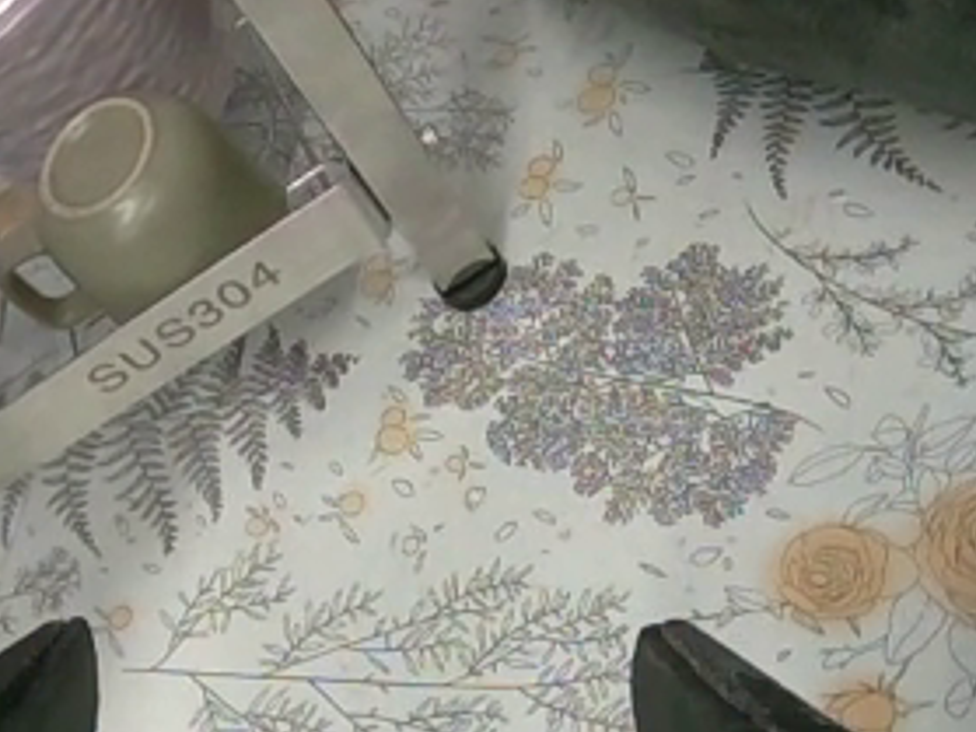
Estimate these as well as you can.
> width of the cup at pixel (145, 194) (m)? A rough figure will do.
roughly 0.06 metres
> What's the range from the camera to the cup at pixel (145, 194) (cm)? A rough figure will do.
About 37 centimetres.
